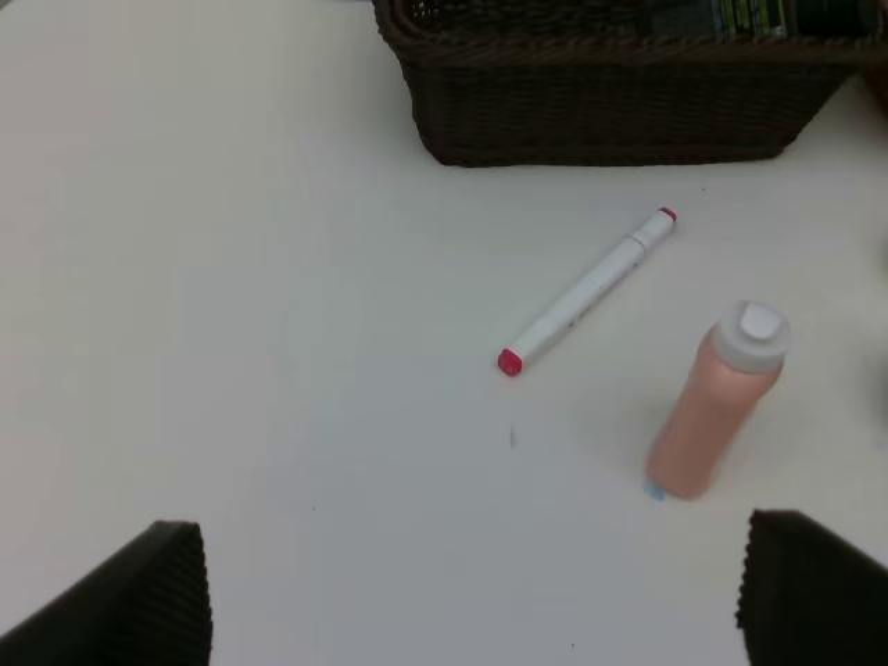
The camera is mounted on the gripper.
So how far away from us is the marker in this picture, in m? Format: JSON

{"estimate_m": 0.463}

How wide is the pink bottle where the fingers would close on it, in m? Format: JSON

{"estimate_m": 0.028}

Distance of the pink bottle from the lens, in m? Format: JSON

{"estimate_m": 0.355}

